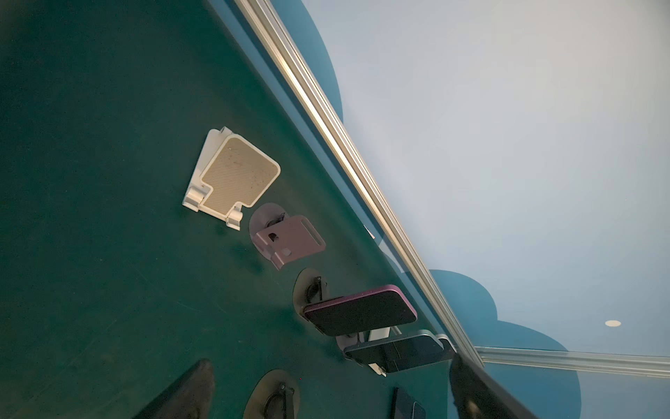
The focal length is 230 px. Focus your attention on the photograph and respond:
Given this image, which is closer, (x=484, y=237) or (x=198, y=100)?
(x=198, y=100)

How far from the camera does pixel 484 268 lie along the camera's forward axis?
0.551 m

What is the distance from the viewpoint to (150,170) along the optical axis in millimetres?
252

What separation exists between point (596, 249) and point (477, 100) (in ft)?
1.150

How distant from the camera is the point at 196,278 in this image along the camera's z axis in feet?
0.870

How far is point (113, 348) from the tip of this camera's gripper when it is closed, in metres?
0.221

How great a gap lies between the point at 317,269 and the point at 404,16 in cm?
36.2

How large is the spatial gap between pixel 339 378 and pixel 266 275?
0.215 metres

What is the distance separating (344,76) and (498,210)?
361 millimetres

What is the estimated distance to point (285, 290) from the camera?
354 mm

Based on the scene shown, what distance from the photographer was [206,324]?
0.264m

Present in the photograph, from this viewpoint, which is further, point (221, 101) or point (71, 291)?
point (221, 101)

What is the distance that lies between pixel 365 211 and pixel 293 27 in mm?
334

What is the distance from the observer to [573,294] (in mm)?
513

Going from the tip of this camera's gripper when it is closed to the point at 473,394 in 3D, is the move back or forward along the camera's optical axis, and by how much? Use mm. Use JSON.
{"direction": "back", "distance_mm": 18}

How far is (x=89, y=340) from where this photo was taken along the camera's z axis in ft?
0.637

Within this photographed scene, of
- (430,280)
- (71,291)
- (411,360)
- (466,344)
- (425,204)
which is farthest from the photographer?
(466,344)

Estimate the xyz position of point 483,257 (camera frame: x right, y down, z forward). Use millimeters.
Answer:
(347, 52, 531)

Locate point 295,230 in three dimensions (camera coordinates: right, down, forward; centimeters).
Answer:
(-4.3, -0.2, 28.9)

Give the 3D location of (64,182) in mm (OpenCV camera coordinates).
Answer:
(-229, -42, 202)

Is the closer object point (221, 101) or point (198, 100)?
point (198, 100)

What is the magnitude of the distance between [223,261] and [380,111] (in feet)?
1.070

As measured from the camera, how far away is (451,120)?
370 mm

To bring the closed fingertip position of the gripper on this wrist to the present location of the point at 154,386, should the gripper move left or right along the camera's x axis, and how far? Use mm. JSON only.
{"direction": "left", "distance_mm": 164}

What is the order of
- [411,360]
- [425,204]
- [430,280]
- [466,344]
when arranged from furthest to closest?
1. [466,344]
2. [430,280]
3. [425,204]
4. [411,360]

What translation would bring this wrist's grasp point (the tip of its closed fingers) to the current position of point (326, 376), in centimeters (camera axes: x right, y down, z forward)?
(-0.5, 16.6, 28.6)

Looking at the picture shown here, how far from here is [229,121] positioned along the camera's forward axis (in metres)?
0.338
